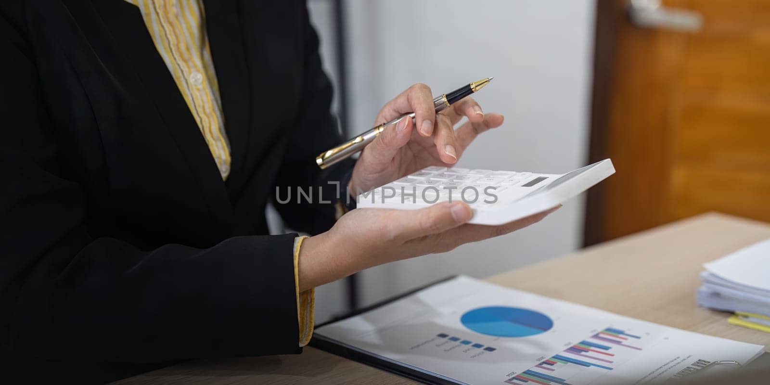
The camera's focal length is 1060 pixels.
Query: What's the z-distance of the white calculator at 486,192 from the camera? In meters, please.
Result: about 0.657 meters
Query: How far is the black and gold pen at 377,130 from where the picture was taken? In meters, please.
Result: about 0.763 meters
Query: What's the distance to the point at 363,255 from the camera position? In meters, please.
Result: about 0.652 meters
